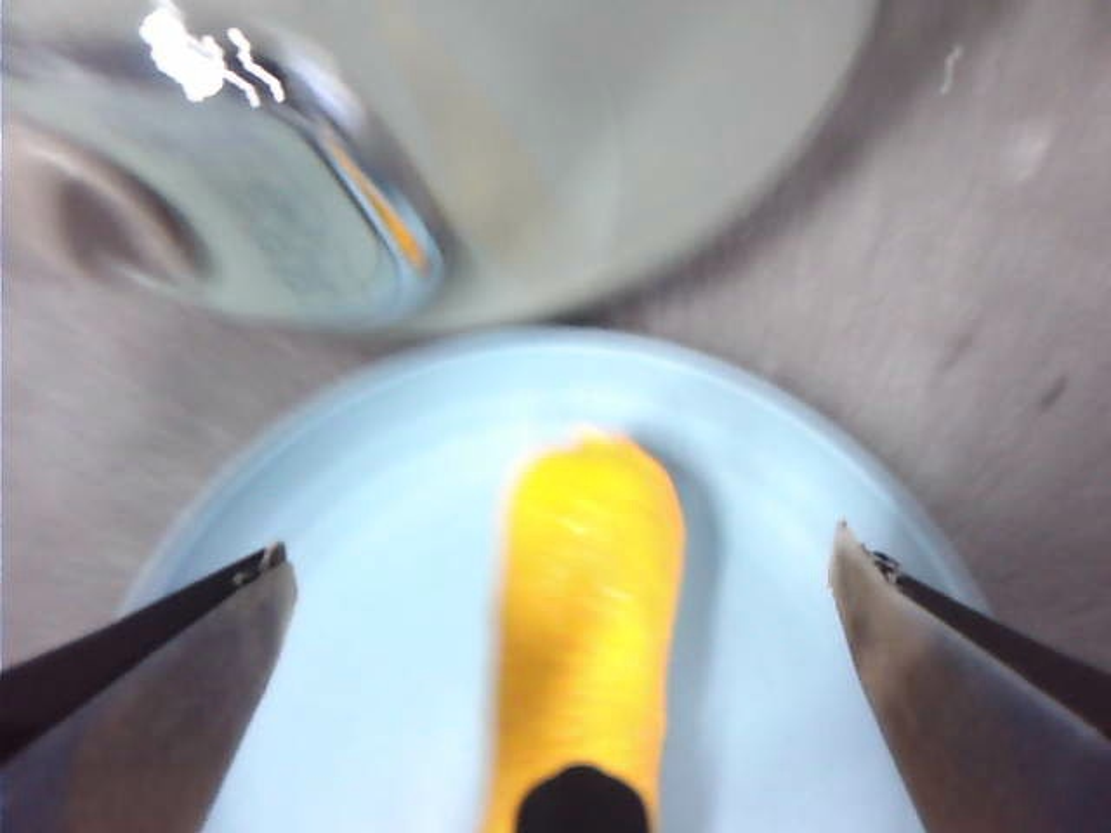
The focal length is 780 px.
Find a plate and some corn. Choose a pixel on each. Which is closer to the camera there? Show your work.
Plate: pixel (367, 523), depth ≈ 21.1 cm
Corn: pixel (589, 608), depth ≈ 16.9 cm
Comparison: 16.9 < 21.1
Closer: corn
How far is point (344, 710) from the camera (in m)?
0.20
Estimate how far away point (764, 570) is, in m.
0.19
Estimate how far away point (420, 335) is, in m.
0.21
